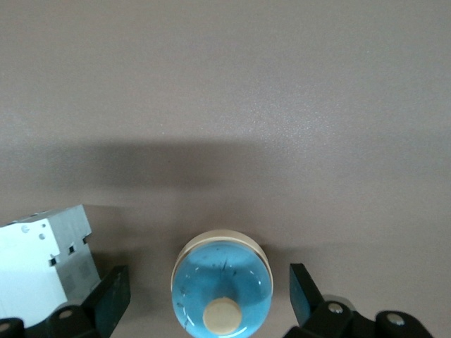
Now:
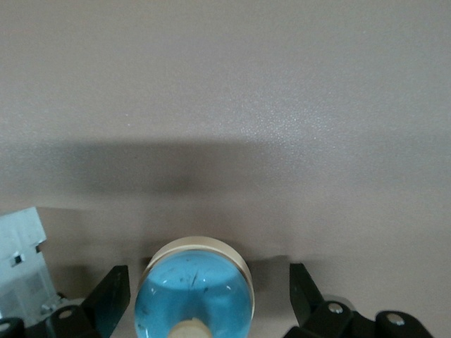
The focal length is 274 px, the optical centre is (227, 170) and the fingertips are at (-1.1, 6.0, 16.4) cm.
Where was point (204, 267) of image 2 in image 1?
[232, 255]
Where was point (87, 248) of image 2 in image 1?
[127, 239]
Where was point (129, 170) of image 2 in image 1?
[163, 172]
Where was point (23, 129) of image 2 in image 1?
[71, 137]
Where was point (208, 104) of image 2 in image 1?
[232, 115]
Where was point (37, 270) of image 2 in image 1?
[85, 258]
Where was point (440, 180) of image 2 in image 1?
[434, 180]
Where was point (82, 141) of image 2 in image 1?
[122, 147]
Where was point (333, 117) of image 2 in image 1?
[340, 126]
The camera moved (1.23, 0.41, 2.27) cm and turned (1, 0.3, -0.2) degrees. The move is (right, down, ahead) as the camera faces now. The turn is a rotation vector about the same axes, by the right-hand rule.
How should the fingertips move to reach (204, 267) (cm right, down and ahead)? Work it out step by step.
Match in image 1: (232, 255)
Lens distortion: small
With the camera's turn undone = (232, 255) rotated by (-1, -0.3, 0.2) degrees = (230, 260)
Parallax in x = 230 − 204 = 26 px
Pixels from centre = 230 − 227 = 3 px
Depth = (focal length × move right − pixels from centre × move ahead) ÷ parallax = (274 × 1.23 − 3 × 2.27) ÷ 26 = (337.02 − 6.81) ÷ 26 = 330.21 ÷ 26 = 12.7 cm
Right of the camera = (x − centre x) × depth ÷ focal length = (204 − 227) × 12.7 ÷ 274 = -1.1 cm
Down from the camera = (y − centre y) × depth ÷ focal length = (267 − 170) × 12.7 ÷ 274 = 4.5 cm
Offset = (right, down, depth) − fingertips = (-1.1, 4.5, 12.7) − (-1.1, 6.0, 16.4) = (0.0, -1.5, -3.7) cm
Between the fingers? no
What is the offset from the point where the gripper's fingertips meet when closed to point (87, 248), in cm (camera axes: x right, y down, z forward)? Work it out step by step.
Match in image 1: (127, 239)
Lens distortion: small
With the camera's turn undone = (127, 239) rotated by (-1, -0.3, 0.2) degrees = (125, 244)
Parallax in x = 125 − 87 = 38 px
Pixels from centre = 125 − 227 = -102 px
Depth = (focal length × move right − pixels from centre × move ahead) ÷ parallax = (274 × 1.23 − (-102) × 2.27) ÷ 38 = (337.02 − (-231.54)) ÷ 38 = 568.56 ÷ 38 = 15.0 cm
Right of the camera = (x − centre x) × depth ÷ focal length = (87 − 227) × 15.0 ÷ 274 = -7.7 cm
Down from the camera = (y − centre y) × depth ÷ focal length = (248 − 170) × 15.0 ÷ 274 = 4.3 cm
Offset = (right, down, depth) − fingertips = (-7.7, 4.3, 15.0) − (-1.1, 6.0, 16.4) = (-6.6, -1.7, -1.4) cm
Between the fingers? no
